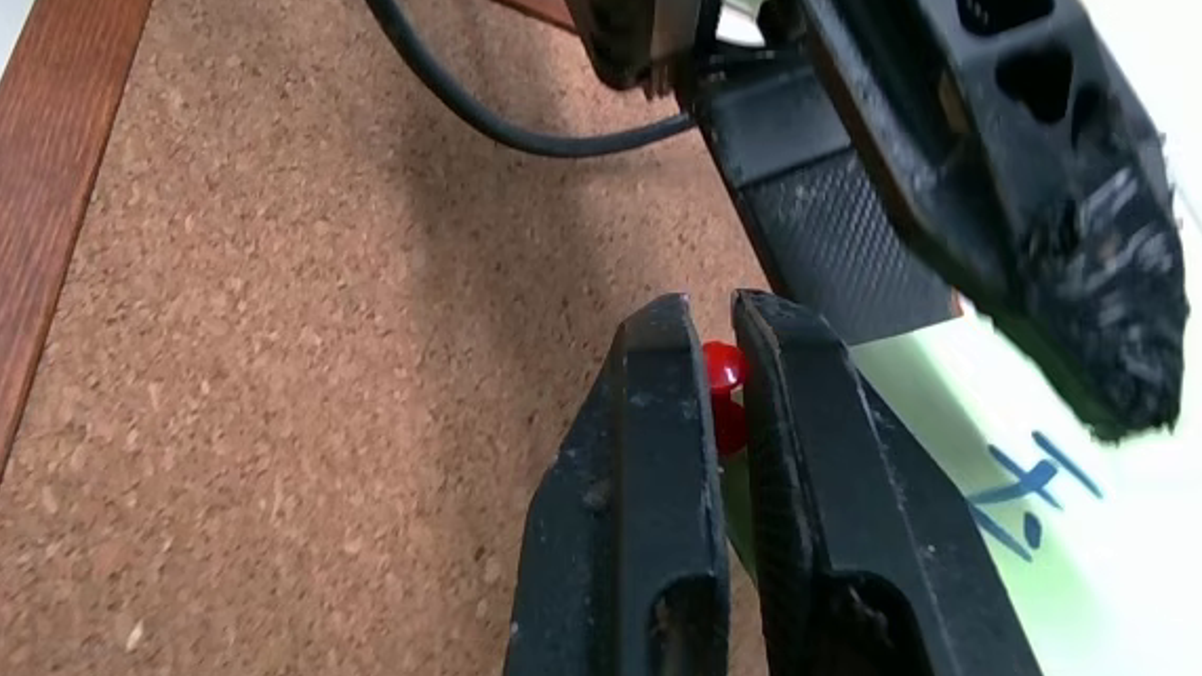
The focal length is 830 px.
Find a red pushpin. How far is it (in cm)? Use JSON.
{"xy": [725, 369], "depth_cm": 9.1}
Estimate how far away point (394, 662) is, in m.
0.134
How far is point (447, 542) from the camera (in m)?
0.149
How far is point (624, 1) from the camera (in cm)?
11.7
